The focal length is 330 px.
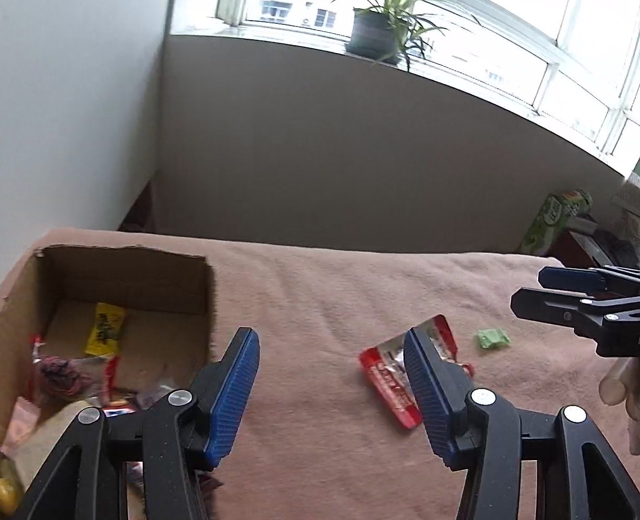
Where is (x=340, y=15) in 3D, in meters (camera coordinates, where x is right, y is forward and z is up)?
(0.077, 1.080, 1.017)

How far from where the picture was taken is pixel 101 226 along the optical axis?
1.436 feet

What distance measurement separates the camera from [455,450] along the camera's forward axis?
6.5 centimetres

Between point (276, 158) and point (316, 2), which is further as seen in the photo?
point (316, 2)

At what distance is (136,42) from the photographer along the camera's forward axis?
1.275ft

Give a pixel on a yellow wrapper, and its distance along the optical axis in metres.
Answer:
[105,330], 0.211 metres

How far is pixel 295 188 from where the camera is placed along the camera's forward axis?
75.1 centimetres

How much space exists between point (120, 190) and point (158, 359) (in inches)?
16.15

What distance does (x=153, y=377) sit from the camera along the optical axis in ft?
0.682

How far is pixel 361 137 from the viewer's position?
68.0cm

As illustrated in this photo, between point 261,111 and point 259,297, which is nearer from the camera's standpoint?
point 259,297

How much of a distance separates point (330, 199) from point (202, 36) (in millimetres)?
477

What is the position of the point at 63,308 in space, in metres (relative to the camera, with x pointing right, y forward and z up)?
(-0.227, 0.221, -0.044)

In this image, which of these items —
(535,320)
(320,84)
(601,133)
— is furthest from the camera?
(601,133)

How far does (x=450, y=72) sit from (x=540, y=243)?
90.5 centimetres

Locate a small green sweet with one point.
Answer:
[493,338]

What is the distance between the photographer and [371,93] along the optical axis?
615mm

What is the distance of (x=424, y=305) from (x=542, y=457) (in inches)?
10.84

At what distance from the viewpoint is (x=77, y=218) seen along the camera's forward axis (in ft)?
1.177
